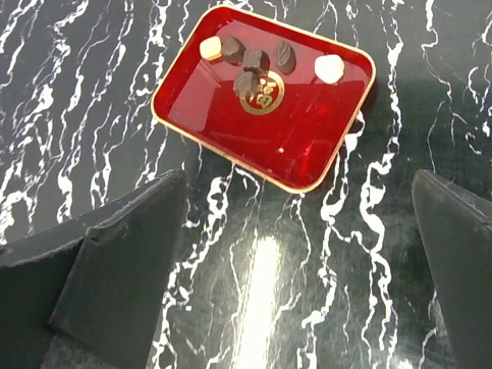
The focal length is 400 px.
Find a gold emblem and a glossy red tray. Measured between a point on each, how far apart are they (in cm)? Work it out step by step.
Gold emblem: at (263, 103), depth ≈ 46.2 cm
Glossy red tray: at (285, 134), depth ≈ 44.3 cm
Gap in the image plane ≈ 4.4 cm
Depth gap = 46.2 - 44.3 = 1.9 cm
Straight-line distance = √(gap in the image plane² + depth gap²) = √(4.4² + 1.9²) = 4.8 cm
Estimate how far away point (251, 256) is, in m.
0.412
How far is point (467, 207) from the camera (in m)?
0.102
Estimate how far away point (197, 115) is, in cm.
48.2
